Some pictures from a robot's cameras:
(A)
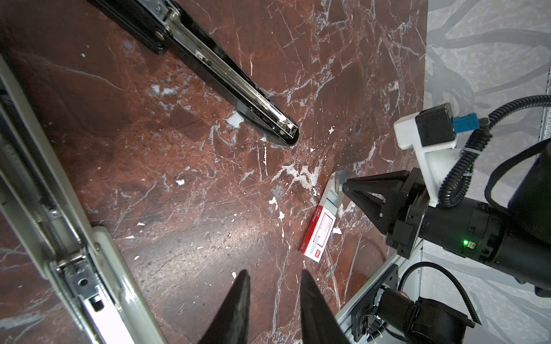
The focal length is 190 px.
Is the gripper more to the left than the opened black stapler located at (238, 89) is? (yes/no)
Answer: no
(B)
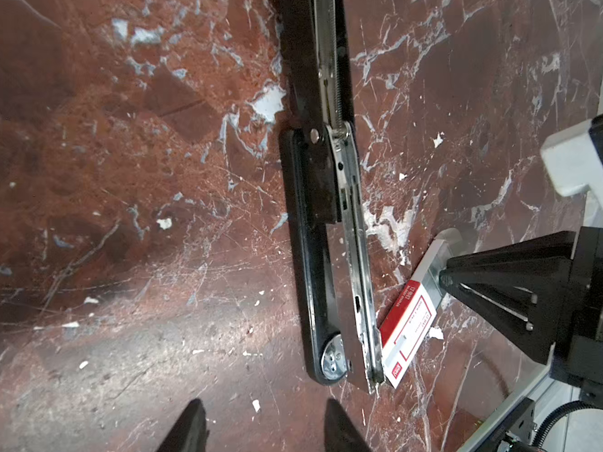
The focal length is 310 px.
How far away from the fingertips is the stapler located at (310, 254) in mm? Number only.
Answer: 97
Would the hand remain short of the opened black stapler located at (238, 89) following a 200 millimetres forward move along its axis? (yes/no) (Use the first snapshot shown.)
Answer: no
